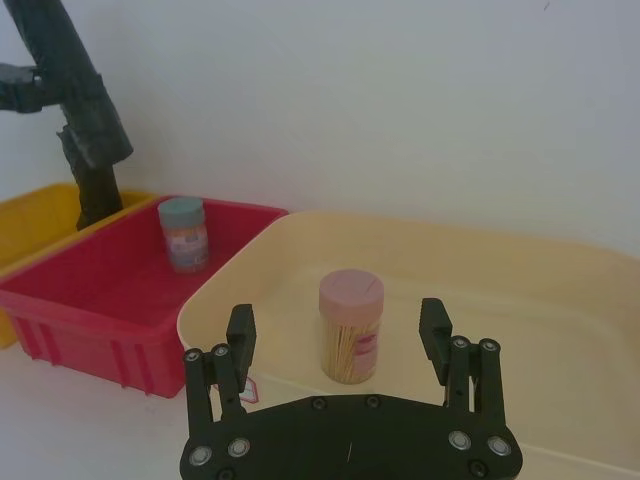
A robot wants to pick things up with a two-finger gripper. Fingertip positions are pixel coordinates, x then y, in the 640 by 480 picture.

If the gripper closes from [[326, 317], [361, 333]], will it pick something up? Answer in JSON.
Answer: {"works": false, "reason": "too_narrow"}

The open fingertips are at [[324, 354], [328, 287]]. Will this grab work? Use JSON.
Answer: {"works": true}

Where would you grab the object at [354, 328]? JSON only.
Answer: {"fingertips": [[305, 314], [395, 319]]}

